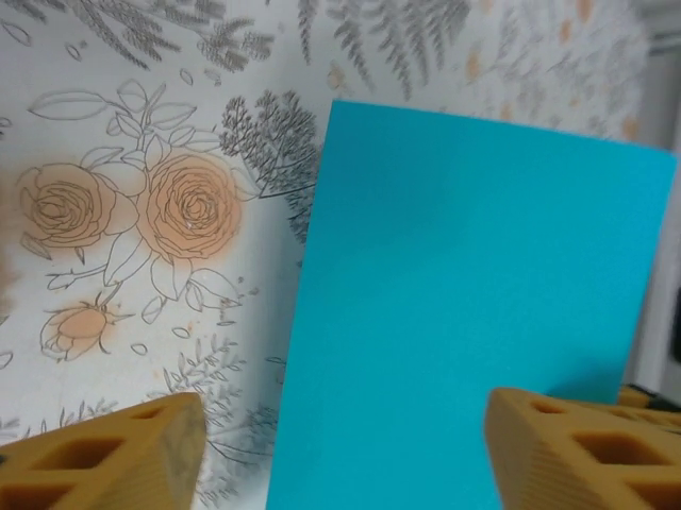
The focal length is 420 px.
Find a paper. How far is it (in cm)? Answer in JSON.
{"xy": [479, 255], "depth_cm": 15.9}
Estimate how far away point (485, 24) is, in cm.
27.8
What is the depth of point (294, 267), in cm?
19.3
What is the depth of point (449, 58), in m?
0.255
